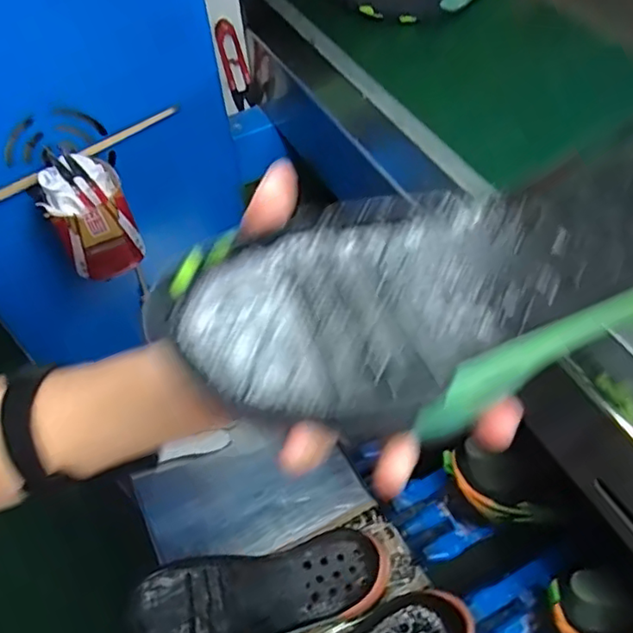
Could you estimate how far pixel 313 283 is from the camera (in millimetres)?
271

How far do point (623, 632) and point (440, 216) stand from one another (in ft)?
1.528

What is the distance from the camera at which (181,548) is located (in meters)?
0.646

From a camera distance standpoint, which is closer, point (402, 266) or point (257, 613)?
point (402, 266)

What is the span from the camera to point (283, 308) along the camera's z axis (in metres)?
0.263

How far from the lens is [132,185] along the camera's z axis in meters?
0.600

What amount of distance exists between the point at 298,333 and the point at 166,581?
44.3 centimetres

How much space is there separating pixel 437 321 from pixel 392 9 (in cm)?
39.0

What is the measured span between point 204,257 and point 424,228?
0.101 meters

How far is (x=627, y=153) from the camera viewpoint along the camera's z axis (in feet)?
0.932

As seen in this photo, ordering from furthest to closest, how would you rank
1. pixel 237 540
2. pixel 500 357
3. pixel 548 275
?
pixel 237 540, pixel 548 275, pixel 500 357

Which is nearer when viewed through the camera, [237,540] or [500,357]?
[500,357]

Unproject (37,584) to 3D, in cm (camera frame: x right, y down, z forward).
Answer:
(-25.3, 24.3, 53.1)

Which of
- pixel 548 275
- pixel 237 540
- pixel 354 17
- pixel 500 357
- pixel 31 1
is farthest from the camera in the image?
pixel 237 540

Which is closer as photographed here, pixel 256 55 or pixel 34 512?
pixel 34 512

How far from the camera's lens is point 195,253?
25.4 centimetres

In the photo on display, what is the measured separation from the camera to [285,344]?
253 millimetres

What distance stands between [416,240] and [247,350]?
0.309 feet

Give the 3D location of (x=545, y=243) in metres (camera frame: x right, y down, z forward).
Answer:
(0.102, -0.032, 0.268)

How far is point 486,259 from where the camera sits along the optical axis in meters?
0.269

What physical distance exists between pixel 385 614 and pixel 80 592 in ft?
0.953

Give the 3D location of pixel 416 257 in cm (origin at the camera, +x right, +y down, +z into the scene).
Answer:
(4.6, -2.7, 27.5)

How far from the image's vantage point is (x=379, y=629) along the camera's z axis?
0.562 metres
